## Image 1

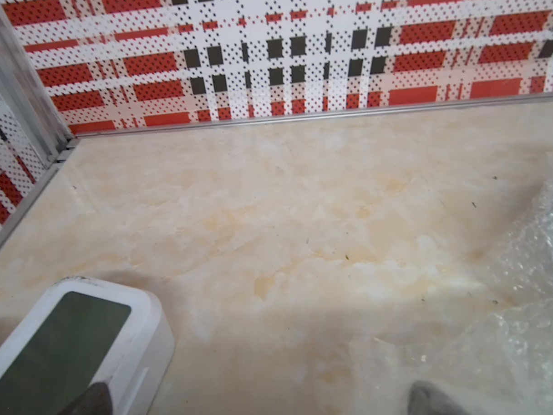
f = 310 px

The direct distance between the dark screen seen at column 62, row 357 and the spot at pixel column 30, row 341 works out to 25 mm.
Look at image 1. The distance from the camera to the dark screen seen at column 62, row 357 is 154 mm.
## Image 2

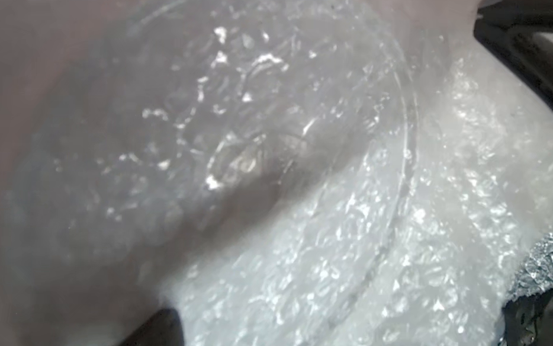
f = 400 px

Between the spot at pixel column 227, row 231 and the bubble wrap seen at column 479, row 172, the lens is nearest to the spot at pixel column 227, row 231.
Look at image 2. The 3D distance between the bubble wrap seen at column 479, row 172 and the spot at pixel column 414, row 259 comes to 48 mm.
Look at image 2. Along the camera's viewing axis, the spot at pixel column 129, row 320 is 122 mm out.
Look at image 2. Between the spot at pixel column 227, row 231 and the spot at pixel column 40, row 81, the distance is 61 mm.
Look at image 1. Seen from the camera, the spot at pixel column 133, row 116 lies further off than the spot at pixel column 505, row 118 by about 74 mm.
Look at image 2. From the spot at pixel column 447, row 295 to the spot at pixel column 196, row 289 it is 116 mm.
